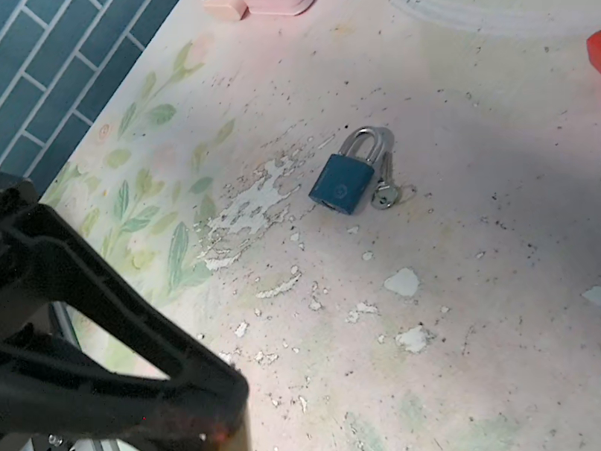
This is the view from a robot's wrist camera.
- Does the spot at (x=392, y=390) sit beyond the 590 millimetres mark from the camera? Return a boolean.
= false
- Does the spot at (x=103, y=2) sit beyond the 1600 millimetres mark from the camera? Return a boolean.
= false
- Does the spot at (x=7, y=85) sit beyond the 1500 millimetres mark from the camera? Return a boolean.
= false
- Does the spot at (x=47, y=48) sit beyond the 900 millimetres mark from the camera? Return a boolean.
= false
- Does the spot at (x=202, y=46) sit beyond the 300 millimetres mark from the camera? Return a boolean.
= true
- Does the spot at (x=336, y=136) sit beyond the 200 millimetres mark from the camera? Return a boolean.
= true
